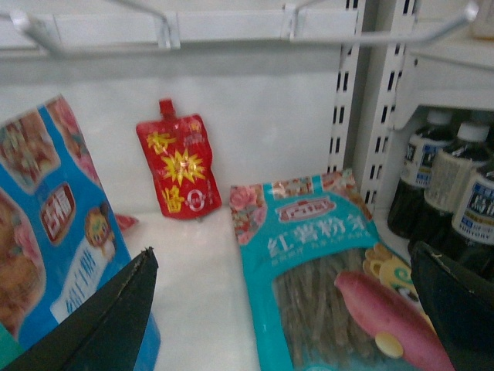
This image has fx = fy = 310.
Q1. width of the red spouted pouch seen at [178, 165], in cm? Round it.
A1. 9 cm.

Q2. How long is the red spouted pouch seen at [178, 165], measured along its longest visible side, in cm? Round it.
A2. 17 cm.

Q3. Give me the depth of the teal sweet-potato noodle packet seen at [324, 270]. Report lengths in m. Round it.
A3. 0.32 m.

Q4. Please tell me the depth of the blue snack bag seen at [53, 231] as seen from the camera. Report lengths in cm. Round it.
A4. 18 cm.

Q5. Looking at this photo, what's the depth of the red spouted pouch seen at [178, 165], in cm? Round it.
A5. 45 cm.

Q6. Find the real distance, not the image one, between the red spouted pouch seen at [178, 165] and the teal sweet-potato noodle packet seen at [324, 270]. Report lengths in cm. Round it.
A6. 25 cm.

